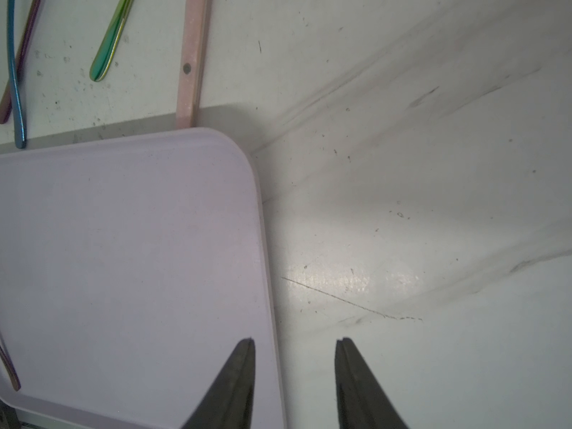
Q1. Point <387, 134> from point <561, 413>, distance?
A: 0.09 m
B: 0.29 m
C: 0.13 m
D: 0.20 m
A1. D

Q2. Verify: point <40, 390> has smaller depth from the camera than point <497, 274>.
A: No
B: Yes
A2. A

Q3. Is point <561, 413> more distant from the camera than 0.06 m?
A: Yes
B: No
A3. A

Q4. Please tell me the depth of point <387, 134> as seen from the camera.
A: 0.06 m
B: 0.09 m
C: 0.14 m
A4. C

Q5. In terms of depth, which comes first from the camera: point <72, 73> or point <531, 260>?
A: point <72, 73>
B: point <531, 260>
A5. B

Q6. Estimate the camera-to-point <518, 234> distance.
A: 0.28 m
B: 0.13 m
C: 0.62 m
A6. B

